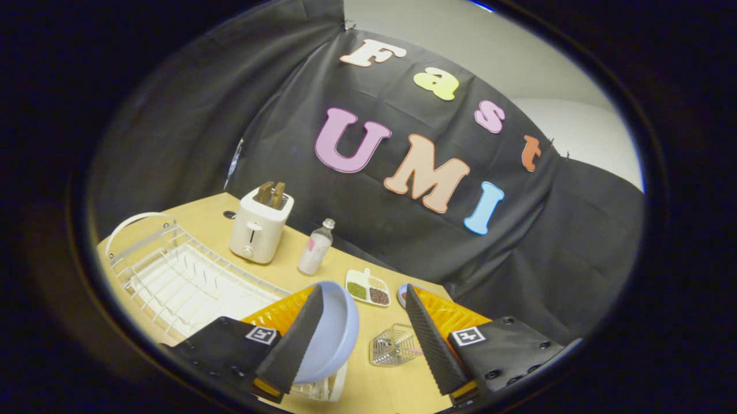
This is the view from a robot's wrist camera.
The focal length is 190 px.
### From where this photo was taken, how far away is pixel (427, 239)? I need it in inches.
37.3 inches.

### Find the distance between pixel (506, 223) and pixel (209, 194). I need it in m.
1.779 meters.

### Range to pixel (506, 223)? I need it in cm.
92.8 centimeters.

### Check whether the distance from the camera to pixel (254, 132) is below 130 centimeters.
Yes.

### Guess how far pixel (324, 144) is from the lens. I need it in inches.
33.6 inches.

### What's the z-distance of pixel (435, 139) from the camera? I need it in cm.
86.1 centimeters.

